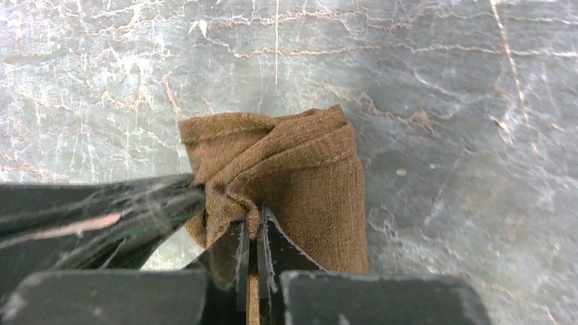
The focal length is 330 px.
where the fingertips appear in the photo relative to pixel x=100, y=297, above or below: Above.
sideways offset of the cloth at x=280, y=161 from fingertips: Right: 0.010 metres.
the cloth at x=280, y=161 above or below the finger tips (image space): Above.
